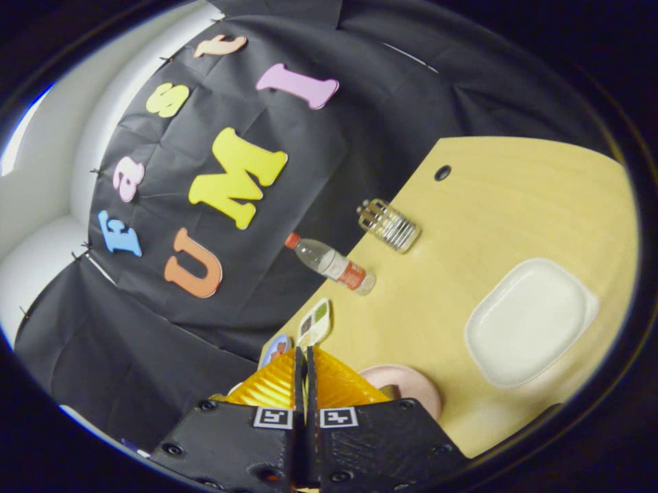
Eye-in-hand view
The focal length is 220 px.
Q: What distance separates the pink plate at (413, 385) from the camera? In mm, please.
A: It's about 214 millimetres away.
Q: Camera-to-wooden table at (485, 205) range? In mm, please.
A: 311 millimetres, roughly.
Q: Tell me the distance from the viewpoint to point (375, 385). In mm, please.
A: 268 millimetres, roughly.
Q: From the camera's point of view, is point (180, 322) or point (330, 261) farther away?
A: Point (180, 322) is further.
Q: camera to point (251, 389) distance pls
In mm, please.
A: Approximately 78 millimetres.
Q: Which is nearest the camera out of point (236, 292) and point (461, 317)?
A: The nearer one is point (461, 317).
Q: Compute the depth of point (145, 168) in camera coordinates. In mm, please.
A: Estimated at 654 millimetres.
